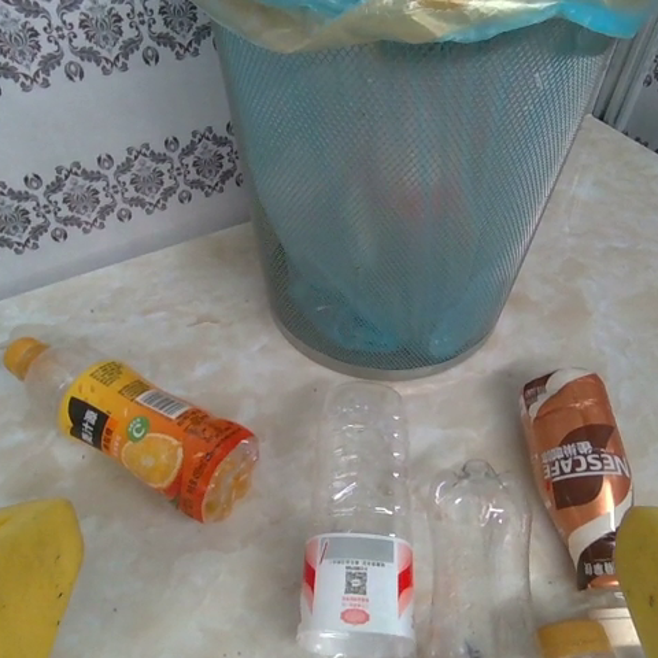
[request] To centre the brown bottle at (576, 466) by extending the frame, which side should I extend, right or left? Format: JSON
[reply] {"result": "right"}
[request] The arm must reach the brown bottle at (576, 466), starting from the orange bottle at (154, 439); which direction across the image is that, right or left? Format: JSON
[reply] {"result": "right"}
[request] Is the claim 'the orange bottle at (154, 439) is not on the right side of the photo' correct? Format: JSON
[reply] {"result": "yes"}
